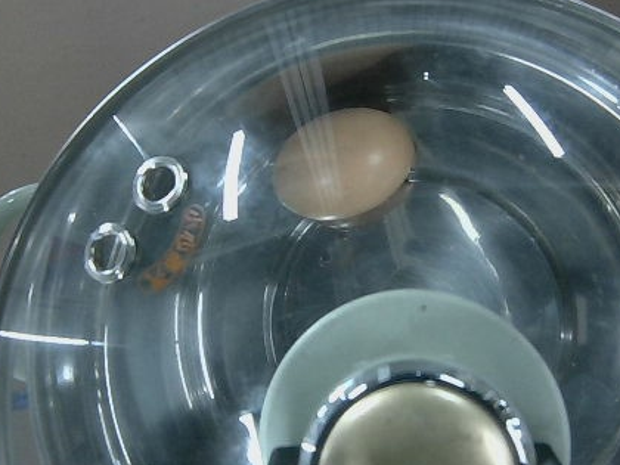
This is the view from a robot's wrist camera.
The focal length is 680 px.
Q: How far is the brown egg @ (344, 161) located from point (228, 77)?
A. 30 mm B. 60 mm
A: B.
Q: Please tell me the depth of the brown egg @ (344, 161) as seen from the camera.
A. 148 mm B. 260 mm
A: B.
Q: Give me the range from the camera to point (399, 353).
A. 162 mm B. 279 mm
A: A.
